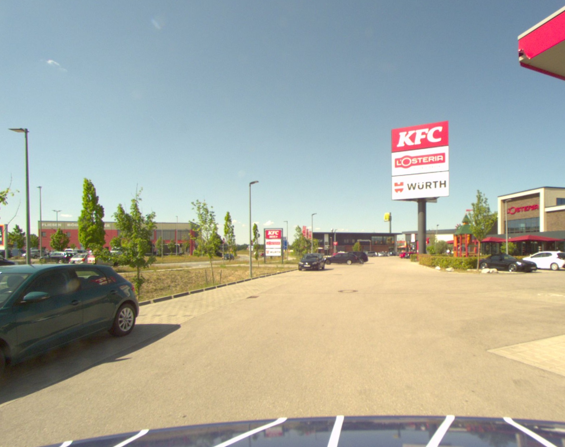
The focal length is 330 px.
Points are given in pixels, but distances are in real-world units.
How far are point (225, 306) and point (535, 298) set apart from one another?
1008cm

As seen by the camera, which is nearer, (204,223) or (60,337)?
(60,337)

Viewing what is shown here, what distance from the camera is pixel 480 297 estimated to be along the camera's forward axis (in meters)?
9.89

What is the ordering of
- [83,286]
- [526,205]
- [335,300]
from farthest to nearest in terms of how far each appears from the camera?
1. [526,205]
2. [335,300]
3. [83,286]

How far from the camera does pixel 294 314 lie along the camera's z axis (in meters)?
8.43

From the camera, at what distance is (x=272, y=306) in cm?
1012

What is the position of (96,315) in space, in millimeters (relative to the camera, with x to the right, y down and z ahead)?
(-3022, 1566, 6007)

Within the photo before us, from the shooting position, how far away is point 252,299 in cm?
1177

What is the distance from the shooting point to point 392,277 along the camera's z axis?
18.7 meters

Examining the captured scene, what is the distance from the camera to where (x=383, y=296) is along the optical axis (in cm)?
1101

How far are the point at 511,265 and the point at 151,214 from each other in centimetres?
2251

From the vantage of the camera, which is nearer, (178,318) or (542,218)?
(178,318)

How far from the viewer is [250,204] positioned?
2101 centimetres

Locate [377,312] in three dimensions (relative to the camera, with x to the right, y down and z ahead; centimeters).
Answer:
(252, 232, 808)

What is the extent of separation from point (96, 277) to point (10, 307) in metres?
1.73

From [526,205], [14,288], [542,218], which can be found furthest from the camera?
[526,205]

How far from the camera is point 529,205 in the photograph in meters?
38.6

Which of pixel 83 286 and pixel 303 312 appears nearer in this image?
pixel 83 286

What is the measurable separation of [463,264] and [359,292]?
54.5 ft

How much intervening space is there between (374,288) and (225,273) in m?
17.2

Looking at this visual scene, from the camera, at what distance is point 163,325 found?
811cm

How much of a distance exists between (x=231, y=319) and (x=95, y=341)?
2983 mm

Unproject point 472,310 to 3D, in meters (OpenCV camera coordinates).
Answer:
(4.90, 2.22, 7.48)
